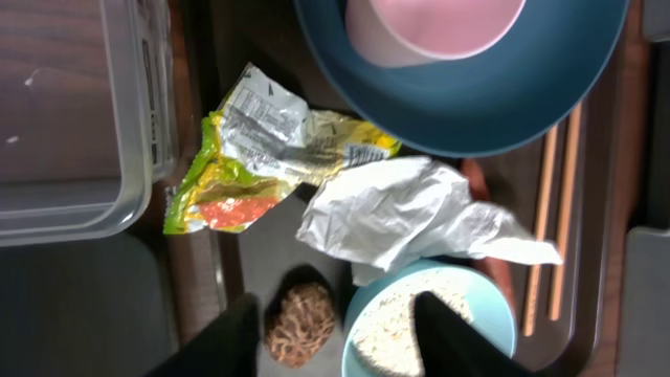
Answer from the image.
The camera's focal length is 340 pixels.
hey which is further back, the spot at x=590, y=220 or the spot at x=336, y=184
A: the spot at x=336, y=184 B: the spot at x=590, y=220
B
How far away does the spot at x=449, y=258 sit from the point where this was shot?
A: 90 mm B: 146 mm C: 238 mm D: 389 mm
C
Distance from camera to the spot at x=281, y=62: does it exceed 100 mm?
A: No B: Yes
B
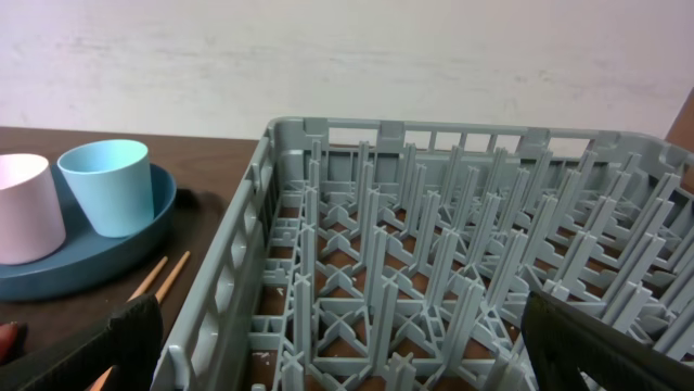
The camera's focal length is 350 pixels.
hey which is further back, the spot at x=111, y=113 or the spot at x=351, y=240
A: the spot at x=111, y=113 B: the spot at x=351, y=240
A
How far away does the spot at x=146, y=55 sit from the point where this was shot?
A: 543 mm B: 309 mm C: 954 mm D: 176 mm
A
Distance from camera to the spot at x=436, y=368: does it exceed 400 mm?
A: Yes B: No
B
